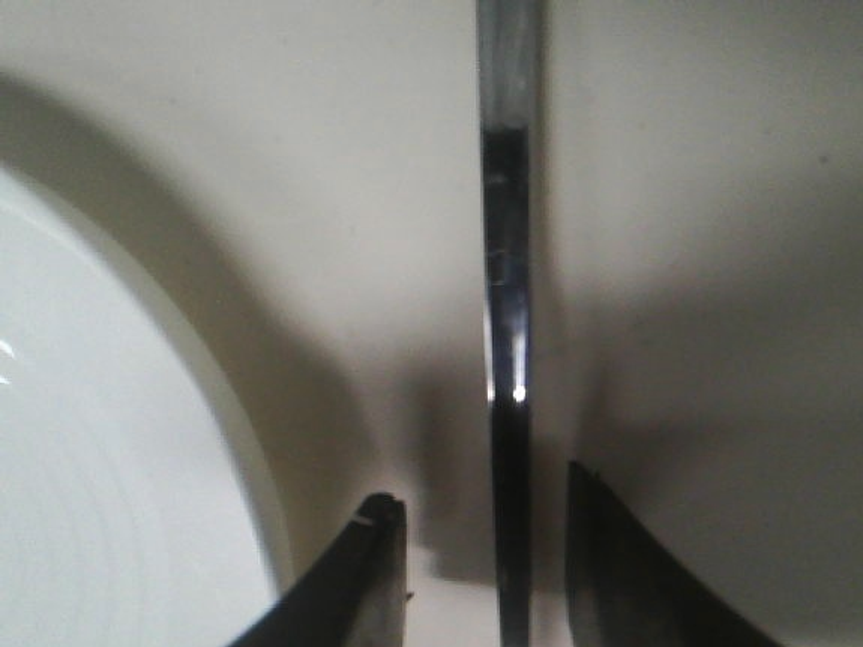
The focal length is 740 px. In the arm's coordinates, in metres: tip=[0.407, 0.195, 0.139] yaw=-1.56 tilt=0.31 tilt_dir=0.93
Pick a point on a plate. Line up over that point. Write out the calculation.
Plate: pixel (138, 506)
Going straight down, the gripper lands at: (512, 512)
Offset right in the image ~ -0.074 m
Offset up in the image ~ -0.003 m
Image right, in the arm's axes = (cos(yaw), sin(yaw)) = (cos(-1.56), sin(-1.56)) = (0.011, -1.000)
Image up, in the arm's axes = (-sin(yaw), cos(yaw)) = (1.000, 0.011)
Move = offset right * image right + offset up * image up = -0.074 * (0.011, -1.000) + (-0.003) * (1.000, 0.011) = (-0.004, 0.074) m
New position = tip + move = (0.407, 0.195) + (-0.004, 0.074) = (0.403, 0.269) m
Length of the move = sqrt((-0.004)**2 + 0.074**2) = 0.074 m
Lined up already (within 0.02 m)? 0.074 >= 0.02, so no
